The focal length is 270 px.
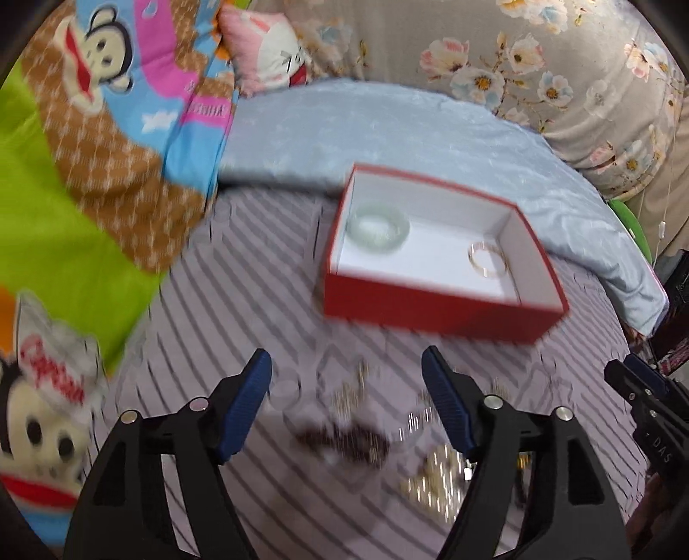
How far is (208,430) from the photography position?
2.43 inches

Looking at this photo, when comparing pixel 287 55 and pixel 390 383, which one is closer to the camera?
pixel 390 383

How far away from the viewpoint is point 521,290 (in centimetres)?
27.1

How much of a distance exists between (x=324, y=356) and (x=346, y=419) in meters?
0.05

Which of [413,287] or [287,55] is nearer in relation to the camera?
[413,287]

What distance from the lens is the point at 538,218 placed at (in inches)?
13.84

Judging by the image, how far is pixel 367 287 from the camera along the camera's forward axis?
0.624 ft

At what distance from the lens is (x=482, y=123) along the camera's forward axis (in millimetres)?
727

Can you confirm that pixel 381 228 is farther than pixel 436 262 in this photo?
Yes

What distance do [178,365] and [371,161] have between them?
1.180 feet

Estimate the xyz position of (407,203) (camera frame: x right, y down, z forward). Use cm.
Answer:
(8.2, -9.9, 33.0)

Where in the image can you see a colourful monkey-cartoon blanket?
(108,129)

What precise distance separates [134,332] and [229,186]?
9.81 inches

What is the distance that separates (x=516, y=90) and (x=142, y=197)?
1223 mm

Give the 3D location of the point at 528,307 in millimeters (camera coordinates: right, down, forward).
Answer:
(151, 23, 179)

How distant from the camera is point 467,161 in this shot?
17.49 inches

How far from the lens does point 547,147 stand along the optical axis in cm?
76.8

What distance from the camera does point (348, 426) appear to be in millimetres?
172
